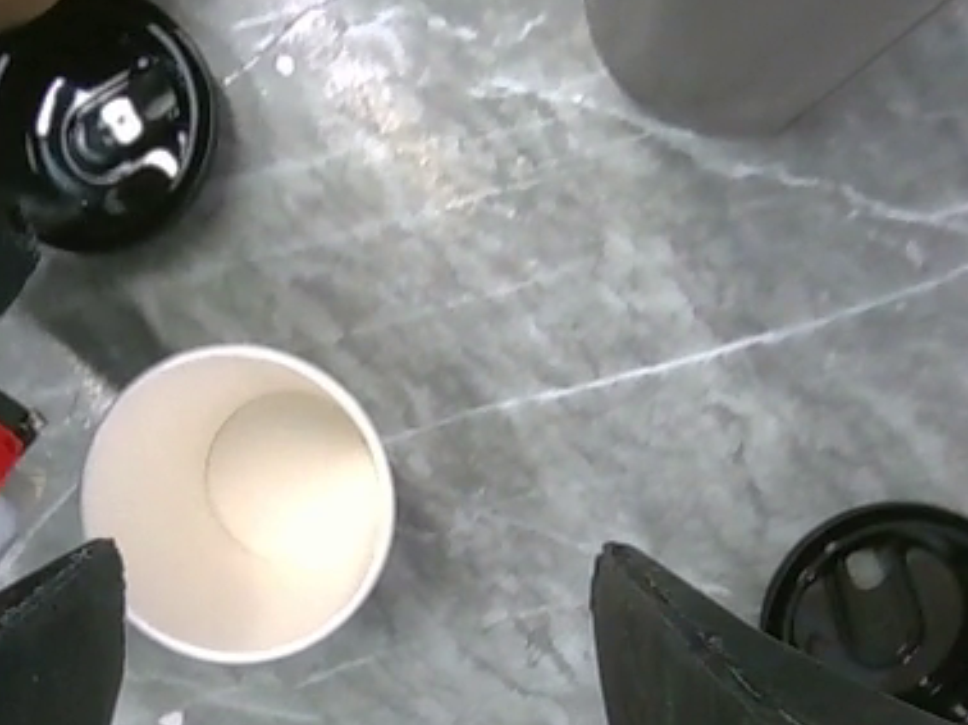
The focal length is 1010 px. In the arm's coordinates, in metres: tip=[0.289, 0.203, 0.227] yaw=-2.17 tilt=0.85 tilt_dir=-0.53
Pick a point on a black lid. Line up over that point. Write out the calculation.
Black lid: at (905, 598)
Spot straight below the gripper: (433, 475)
Gap right in the image ≈ 0.163 m
Gap up in the image ≈ -0.042 m
Image right, in the arm's axes = (cos(yaw), sin(yaw)) = (cos(-2.17), sin(-2.17)) = (-0.564, -0.826)
Image up, in the arm's axes = (-sin(yaw), cos(yaw)) = (0.826, -0.564)
Move = gap right * image right + gap up * image up = 0.163 * (-0.564, -0.826) + (-0.042) * (0.826, -0.564) = (-0.127, -0.111) m
Goal = tip + move = (0.289, 0.203) + (-0.127, -0.111) = (0.162, 0.092) m
Length of the move = sqrt((-0.127)^2 + (-0.111)^2) = 0.169 m
Lined up to begin with (within 0.02 m)? 0.169 >= 0.02, so no
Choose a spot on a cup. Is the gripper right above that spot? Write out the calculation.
Cup: at (239, 490)
Spot straight below the gripper: (433, 475)
Gap right in the image ≈ -0.072 m
Gap up in the image ≈ -0.005 m
Image right, in the arm's axes = (cos(yaw), sin(yaw)) = (cos(-2.17), sin(-2.17)) = (-0.564, -0.826)
Image up, in the arm's axes = (-sin(yaw), cos(yaw)) = (0.826, -0.564)
Move = gap right * image right + gap up * image up = -0.072 * (-0.564, -0.826) + (-0.005) * (0.826, -0.564) = (0.036, 0.062) m
Goal = tip + move = (0.289, 0.203) + (0.036, 0.062) = (0.325, 0.265) m
Length of the move = sqrt(0.036^2 + 0.062^2) = 0.072 m
Lined up (within 0.02 m)? 0.072 >= 0.02, so no
